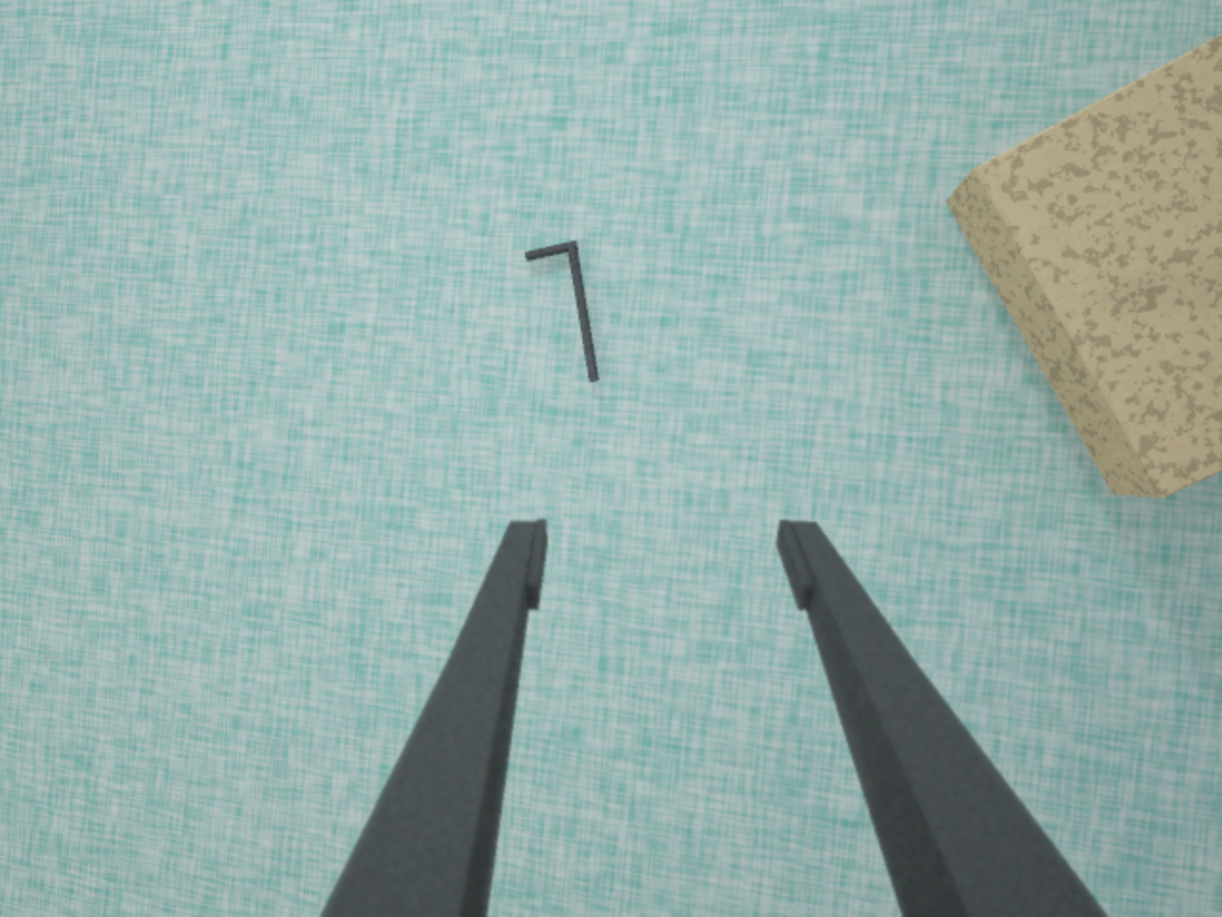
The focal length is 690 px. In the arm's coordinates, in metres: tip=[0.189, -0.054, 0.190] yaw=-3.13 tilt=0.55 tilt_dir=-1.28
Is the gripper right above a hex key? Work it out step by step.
Hex key: pixel (579, 297)
Where the gripper would land: (689, 500)
Gap right in the picture ~ -0.040 m
Gap up in the picture ~ 0.074 m
Picture right, in the arm's axes = (cos(yaw), sin(yaw)) = (cos(-3.13), sin(-3.13)) = (-1.000, -0.012)
Picture up, in the arm's axes = (-sin(yaw), cos(yaw)) = (0.012, -1.000)
Move = gap right * picture right + gap up * picture up = -0.040 * (-1.000, -0.012) + 0.074 * (0.012, -1.000) = (0.041, -0.074) m
New position = tip + move = (0.189, -0.054) + (0.041, -0.074) = (0.230, -0.128) m
Length of the move = sqrt(0.041**2 + (-0.074)**2) = 0.085 m
Lined up (within 0.02 m)? 0.085 >= 0.02, so no
